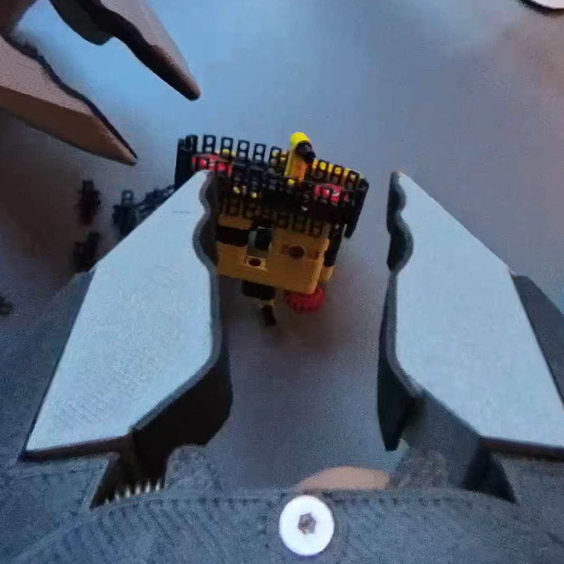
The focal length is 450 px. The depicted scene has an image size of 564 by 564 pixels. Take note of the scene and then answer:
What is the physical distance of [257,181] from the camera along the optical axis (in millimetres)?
162

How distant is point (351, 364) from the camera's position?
0.218 m

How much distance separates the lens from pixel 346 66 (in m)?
0.257

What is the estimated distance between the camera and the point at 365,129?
248 mm

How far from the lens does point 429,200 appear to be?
11.3 centimetres

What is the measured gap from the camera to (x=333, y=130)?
0.246m

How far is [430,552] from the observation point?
0.170 ft

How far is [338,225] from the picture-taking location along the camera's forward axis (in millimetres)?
170

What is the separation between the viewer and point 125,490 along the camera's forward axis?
69 millimetres
